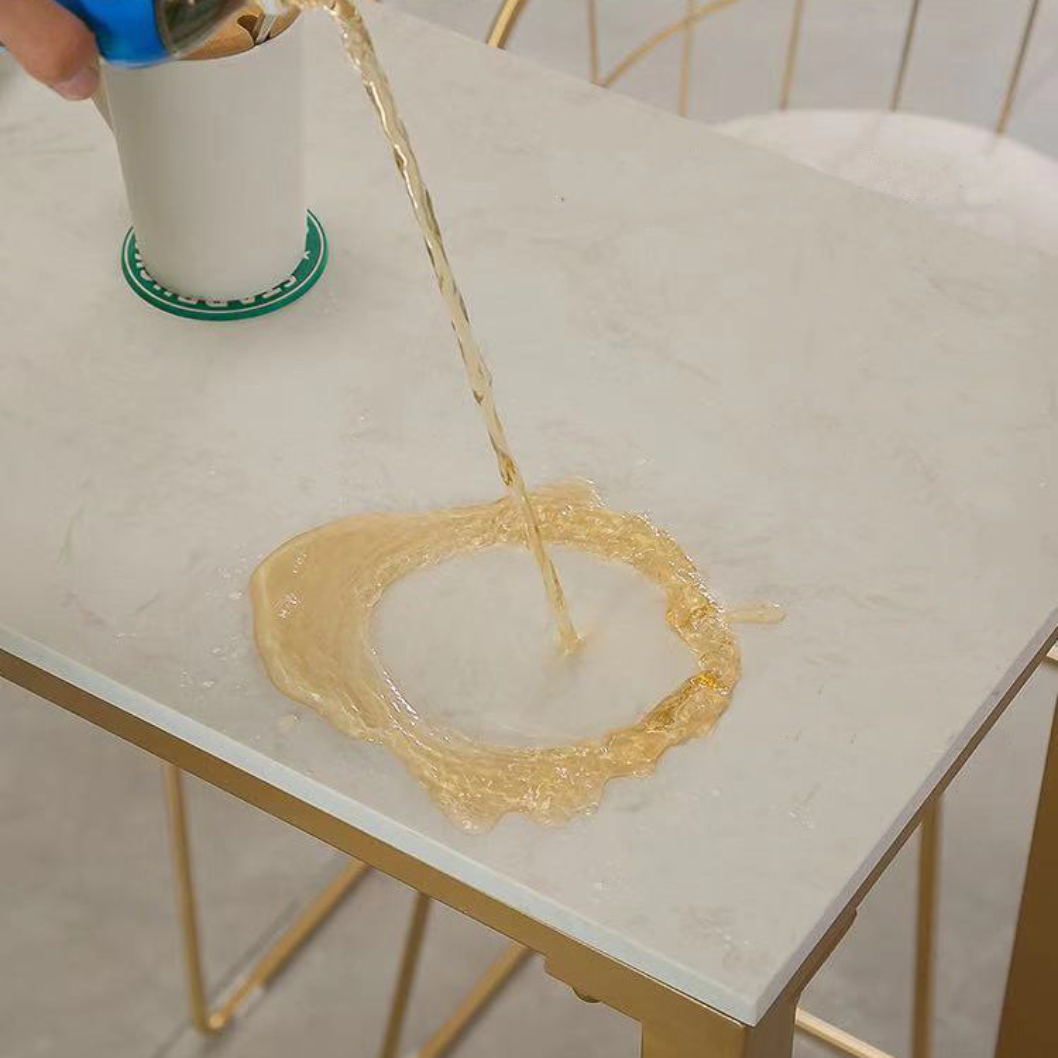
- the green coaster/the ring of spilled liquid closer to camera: the ring of spilled liquid
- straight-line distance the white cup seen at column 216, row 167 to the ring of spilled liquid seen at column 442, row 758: 30.0 centimeters
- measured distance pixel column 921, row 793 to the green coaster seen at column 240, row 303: 41.1 centimeters
